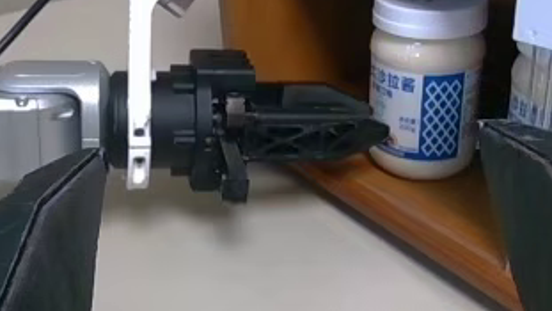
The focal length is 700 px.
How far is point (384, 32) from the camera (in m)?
0.328
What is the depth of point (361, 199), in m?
0.337
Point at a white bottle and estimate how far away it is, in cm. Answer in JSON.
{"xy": [428, 45], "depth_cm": 31.7}
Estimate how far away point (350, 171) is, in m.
0.353
